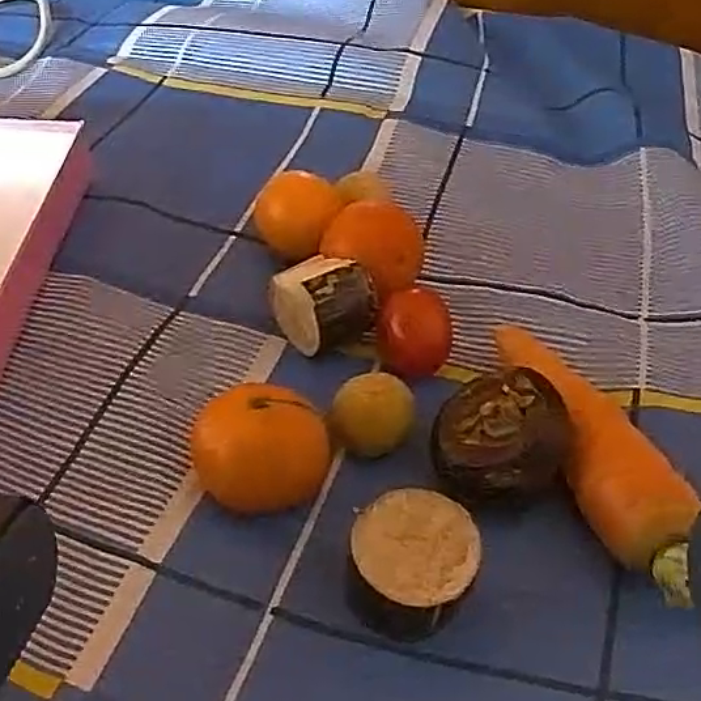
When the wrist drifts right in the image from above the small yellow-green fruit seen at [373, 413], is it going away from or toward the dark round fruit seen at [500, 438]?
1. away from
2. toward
2.
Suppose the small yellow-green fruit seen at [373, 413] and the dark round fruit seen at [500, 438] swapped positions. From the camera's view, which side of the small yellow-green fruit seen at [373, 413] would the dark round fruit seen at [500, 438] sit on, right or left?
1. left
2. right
1.
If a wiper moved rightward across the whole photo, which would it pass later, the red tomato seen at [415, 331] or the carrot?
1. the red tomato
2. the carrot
2.
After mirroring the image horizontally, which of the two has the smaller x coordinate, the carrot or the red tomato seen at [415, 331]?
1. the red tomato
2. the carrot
2.
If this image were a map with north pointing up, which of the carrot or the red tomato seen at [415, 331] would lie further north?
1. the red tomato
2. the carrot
1.
